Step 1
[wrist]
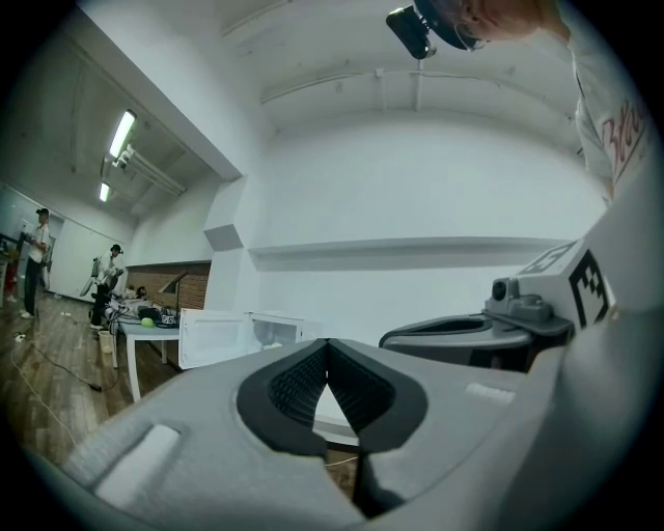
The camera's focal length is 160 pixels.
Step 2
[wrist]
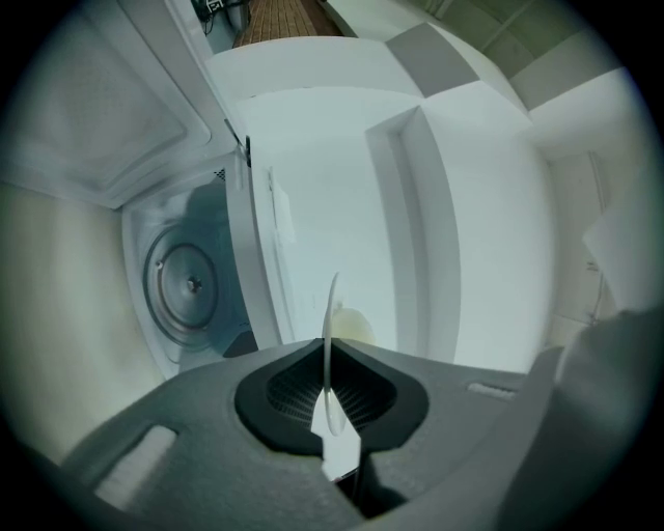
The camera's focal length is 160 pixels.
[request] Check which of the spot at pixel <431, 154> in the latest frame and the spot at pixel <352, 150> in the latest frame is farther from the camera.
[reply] The spot at pixel <352, 150> in the latest frame.
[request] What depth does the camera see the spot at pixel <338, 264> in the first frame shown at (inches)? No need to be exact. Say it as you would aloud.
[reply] Forty-four inches.
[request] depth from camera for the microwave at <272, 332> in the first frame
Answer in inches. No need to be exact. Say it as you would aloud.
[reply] Thirty-nine inches.
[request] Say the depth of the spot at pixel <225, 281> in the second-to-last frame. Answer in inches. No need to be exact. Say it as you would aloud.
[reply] Forty-five inches.
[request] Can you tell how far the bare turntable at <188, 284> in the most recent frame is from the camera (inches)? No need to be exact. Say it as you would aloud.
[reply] Ten inches.
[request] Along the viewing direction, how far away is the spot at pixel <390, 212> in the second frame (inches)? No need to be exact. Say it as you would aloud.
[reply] Twenty-one inches.
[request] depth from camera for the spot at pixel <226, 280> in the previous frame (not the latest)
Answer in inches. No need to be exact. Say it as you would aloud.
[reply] Forty-five inches.
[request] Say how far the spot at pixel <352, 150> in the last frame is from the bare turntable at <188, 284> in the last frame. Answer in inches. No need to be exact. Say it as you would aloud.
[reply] Twenty-five inches.
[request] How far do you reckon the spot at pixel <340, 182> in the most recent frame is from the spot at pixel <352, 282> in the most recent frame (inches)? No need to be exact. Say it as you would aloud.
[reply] Fourteen inches.
